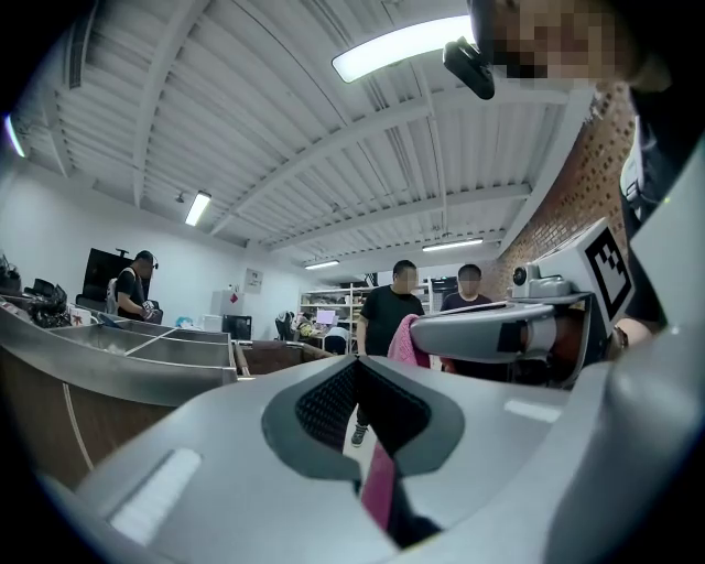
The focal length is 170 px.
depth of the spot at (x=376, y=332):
115.5cm
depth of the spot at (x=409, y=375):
7.5cm
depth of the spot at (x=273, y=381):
6.8cm
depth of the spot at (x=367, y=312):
122.4cm
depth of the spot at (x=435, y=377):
6.9cm
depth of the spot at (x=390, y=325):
112.5cm
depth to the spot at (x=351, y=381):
9.5cm
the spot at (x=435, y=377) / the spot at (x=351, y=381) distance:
5.2cm
